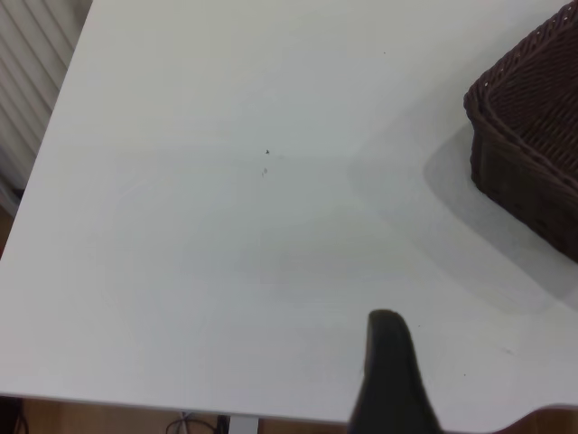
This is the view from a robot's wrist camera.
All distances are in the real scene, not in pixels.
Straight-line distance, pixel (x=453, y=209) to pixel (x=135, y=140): 29.7 cm.
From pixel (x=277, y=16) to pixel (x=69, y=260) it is 32.6 cm.
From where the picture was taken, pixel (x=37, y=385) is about 42.0 cm away.
